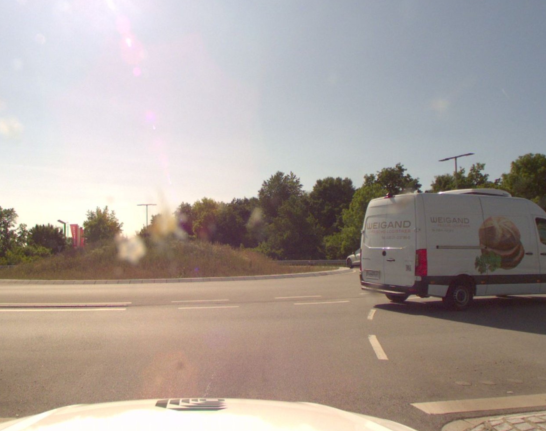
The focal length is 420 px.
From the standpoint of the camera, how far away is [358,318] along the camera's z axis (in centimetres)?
870

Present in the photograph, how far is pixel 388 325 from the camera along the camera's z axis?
320 inches

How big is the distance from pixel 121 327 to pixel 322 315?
4121 mm

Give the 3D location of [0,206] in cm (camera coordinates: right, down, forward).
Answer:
(-3921, -146, 5464)

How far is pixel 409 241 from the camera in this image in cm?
976

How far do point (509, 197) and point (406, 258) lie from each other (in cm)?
343

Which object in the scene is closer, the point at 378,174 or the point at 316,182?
the point at 378,174

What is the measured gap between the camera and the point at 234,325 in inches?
307

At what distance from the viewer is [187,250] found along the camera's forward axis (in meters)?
26.0

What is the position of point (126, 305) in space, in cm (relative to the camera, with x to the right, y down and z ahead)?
(-371, 222, 1008)

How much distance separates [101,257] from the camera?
2582 centimetres

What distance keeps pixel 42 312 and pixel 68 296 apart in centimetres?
354

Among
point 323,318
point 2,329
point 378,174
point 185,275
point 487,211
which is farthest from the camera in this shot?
point 378,174

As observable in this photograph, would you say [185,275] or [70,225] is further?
[70,225]

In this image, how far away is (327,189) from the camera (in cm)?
7112

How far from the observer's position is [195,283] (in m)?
16.5

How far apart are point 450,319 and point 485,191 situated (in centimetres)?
376

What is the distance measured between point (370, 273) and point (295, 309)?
79.6 inches

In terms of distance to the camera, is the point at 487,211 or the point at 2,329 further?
the point at 487,211

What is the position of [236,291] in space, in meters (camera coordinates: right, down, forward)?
(-1.22, 2.42, 13.59)

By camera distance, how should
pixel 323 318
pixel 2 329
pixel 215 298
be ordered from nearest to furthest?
pixel 2 329 → pixel 323 318 → pixel 215 298

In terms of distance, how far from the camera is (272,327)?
7.47m

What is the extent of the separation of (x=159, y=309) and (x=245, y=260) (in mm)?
16172
